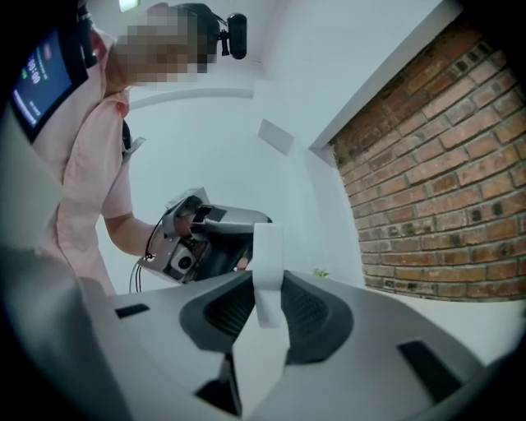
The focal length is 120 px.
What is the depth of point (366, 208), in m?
0.484
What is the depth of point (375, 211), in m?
0.442
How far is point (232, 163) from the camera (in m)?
0.660
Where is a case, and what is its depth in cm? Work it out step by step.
Position in the image: (269, 255)
Opposite edges: (252, 275), (283, 275)
Size in the image = 283 - 252 = 31 px
Real size: about 2.5 cm
Distance = focal length * real size / size in the image = 120 * 2.5 / 31 = 9.7 cm
